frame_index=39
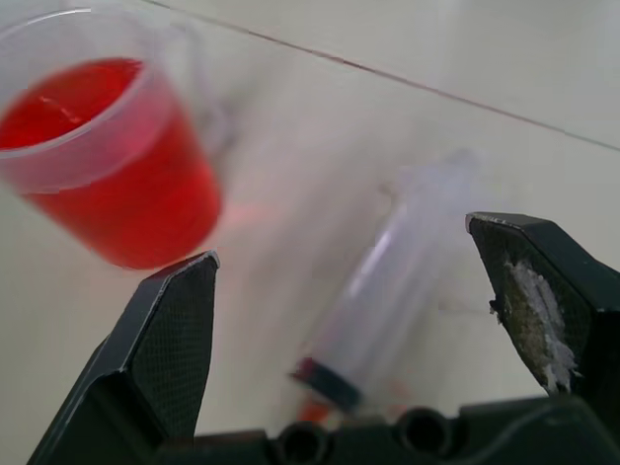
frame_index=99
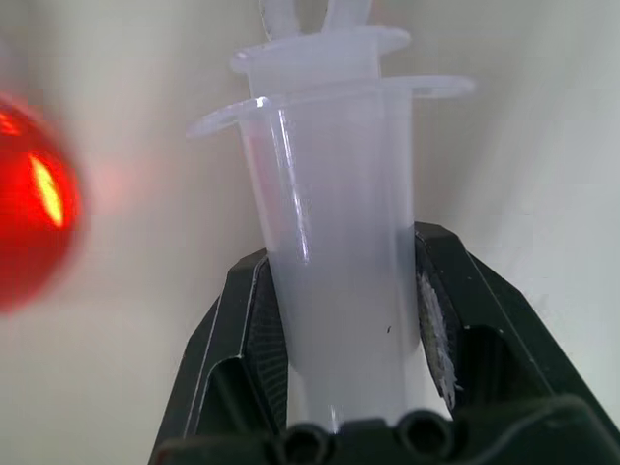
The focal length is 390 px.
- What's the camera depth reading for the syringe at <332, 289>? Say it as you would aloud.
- Eight centimetres.
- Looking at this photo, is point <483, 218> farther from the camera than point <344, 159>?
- Yes.
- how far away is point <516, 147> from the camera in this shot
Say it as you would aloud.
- Ten centimetres.
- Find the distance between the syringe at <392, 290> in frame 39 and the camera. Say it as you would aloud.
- Eighteen centimetres.
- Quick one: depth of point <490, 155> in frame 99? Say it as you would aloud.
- Ten centimetres.
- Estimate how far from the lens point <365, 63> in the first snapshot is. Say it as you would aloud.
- Twenty-seven centimetres.
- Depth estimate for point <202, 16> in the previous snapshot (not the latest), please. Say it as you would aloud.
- Thirty-one centimetres.
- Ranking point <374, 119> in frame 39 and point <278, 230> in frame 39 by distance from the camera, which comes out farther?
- Point <374, 119> in frame 39.
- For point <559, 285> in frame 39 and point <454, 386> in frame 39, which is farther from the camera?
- Point <454, 386> in frame 39.
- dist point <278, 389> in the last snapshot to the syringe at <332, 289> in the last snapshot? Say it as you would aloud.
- Two centimetres.
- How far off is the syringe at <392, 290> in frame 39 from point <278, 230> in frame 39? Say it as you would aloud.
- Seven centimetres.
